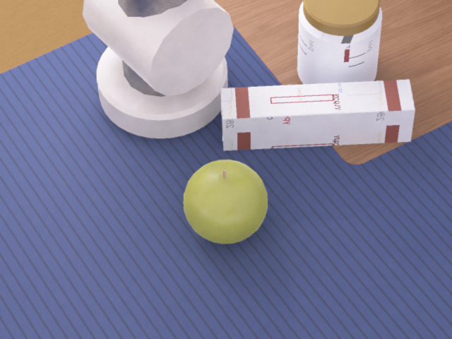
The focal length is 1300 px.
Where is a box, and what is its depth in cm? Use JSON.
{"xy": [317, 114], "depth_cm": 122.1}
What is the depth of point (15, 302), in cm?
115.3
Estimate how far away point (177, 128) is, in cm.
125.6
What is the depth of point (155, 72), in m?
1.184
